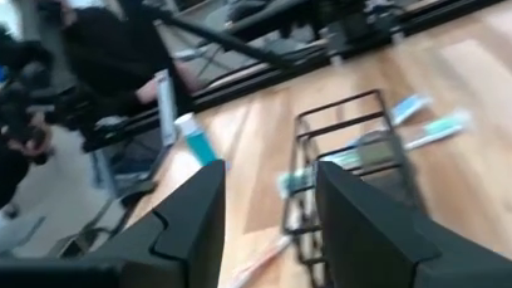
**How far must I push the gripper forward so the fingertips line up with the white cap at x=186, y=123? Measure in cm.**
39.0 cm

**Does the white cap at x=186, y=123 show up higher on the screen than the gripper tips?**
Yes

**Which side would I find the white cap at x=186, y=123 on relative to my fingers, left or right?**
Left

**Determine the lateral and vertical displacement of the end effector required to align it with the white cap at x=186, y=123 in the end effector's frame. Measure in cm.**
7.1 cm to the left and 14.9 cm down

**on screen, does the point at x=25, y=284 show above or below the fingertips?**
Below

